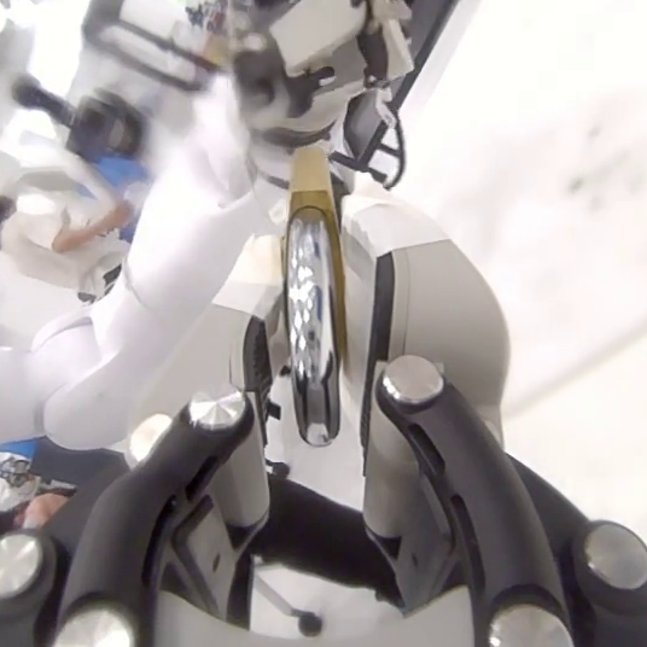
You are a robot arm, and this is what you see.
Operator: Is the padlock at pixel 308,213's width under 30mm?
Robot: Yes
